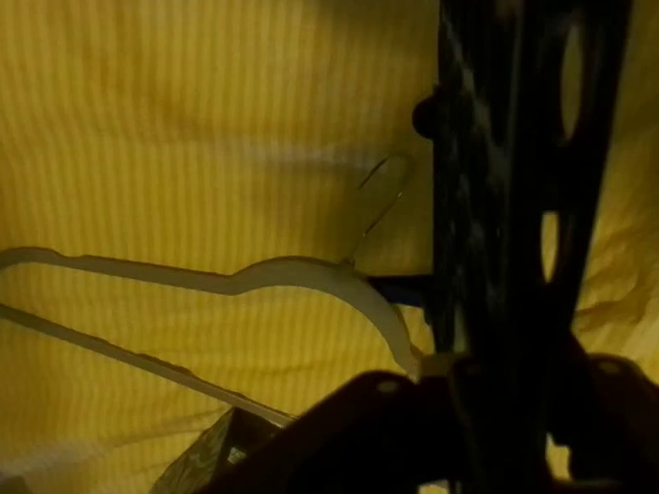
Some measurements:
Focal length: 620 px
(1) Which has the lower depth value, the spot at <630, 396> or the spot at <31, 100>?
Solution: spot at <630, 396>
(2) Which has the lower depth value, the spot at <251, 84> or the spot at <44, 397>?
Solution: spot at <251, 84>
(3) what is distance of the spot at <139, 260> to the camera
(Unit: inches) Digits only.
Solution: 16.1
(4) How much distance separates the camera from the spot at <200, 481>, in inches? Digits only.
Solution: 16.4
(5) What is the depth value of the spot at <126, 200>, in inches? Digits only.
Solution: 15.3
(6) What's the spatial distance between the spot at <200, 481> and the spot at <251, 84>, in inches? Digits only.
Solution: 10.1
